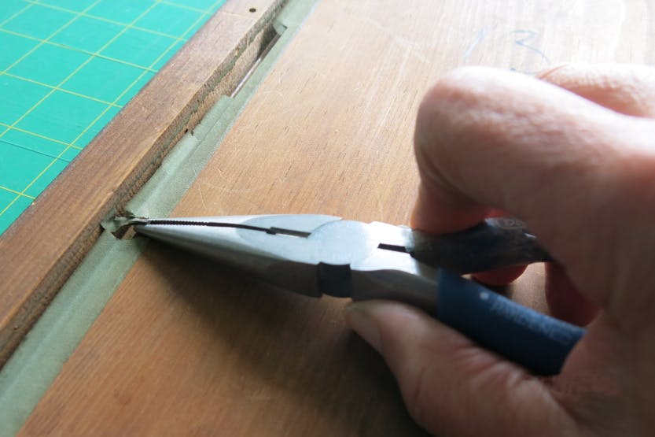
Question: Give me the width of the blue rubber handle grip at (505, 325), please. Reply in plain English.
Answer: I'd put it at 1.2 centimetres.

Question: wondering how long the pliers jaw at (303, 253) is
Reply in plain English.
Answer: I'd put the pliers jaw at (303, 253) at 7.4 centimetres.

Question: Before I do anything, I need to know how wide the pliers jaw at (303, 253) is. Reply in plain English.
Answer: Roughly 1.9 centimetres.

Question: What is the distance between the camera and the blue rubber handle grip at (505, 325)? Reply in plain English.
Answer: About 16.5 centimetres from the camera.

